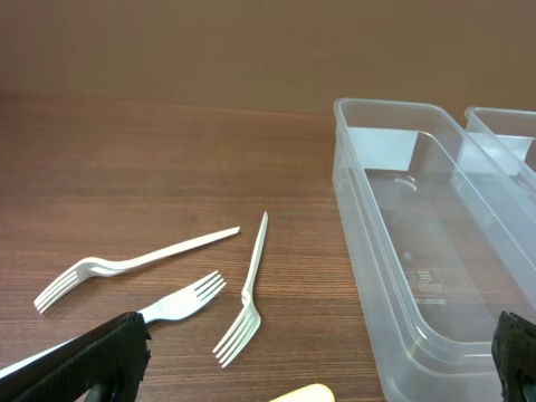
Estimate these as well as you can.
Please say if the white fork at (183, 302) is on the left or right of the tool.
Left.

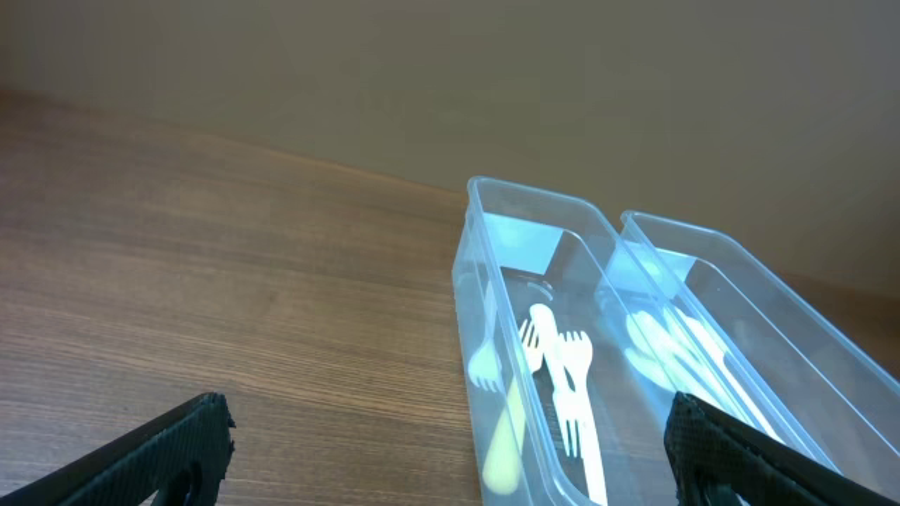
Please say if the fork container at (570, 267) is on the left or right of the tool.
Right.

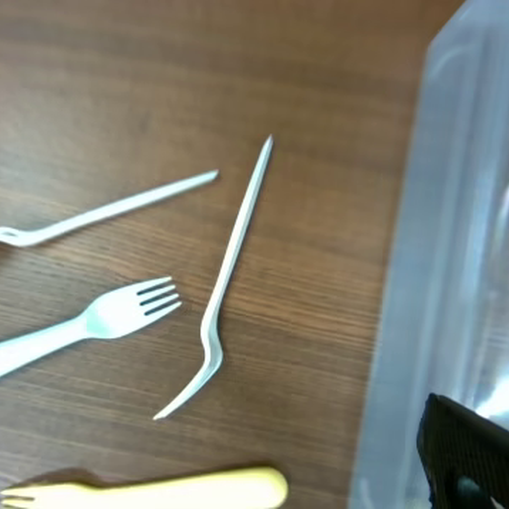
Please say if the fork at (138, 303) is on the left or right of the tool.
Left.

